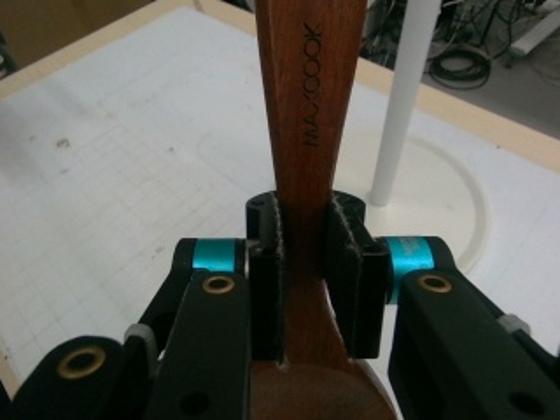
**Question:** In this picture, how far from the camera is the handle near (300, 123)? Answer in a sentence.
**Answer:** It's roughly 3.4 inches from the lens.

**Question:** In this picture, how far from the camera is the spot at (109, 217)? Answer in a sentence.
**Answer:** It's roughly 16.2 inches from the lens.

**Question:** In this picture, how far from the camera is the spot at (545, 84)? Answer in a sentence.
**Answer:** It's roughly 57.9 inches from the lens.

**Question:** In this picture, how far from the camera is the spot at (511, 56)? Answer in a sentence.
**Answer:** It's roughly 61.1 inches from the lens.

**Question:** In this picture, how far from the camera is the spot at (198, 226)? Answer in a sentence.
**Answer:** It's roughly 15.6 inches from the lens.

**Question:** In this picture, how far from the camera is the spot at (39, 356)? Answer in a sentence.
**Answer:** It's roughly 12.9 inches from the lens.

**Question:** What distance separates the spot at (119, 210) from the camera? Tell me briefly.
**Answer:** Roughly 16.5 inches from the viewpoint.

